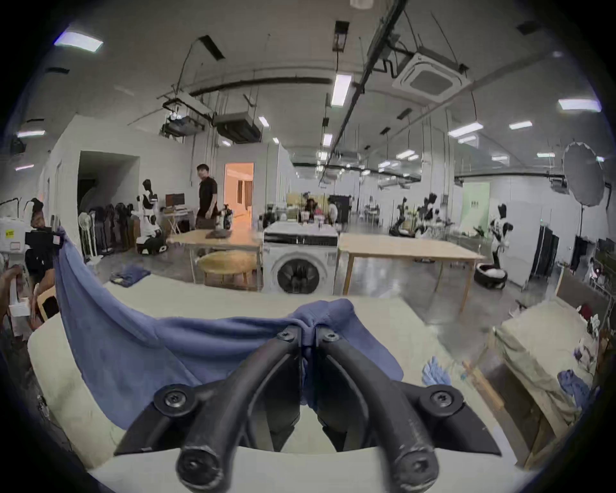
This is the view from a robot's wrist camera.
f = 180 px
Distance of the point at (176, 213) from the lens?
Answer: Relative to the camera, the point at (176, 213) sits at a depth of 157.3 inches.
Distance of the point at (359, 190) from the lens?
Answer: Relative to the camera, the point at (359, 190) sits at a depth of 275.7 inches.
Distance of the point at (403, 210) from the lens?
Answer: Relative to the camera, the point at (403, 210) sits at a depth of 229.8 inches.
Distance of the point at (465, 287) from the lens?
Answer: Relative to the camera, the point at (465, 287) sits at a depth of 91.8 inches.
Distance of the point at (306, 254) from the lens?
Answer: Relative to the camera, the point at (306, 254) sits at a depth of 55.1 inches.
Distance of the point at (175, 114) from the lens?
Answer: Relative to the camera, the point at (175, 114) sits at a depth of 133.3 inches.
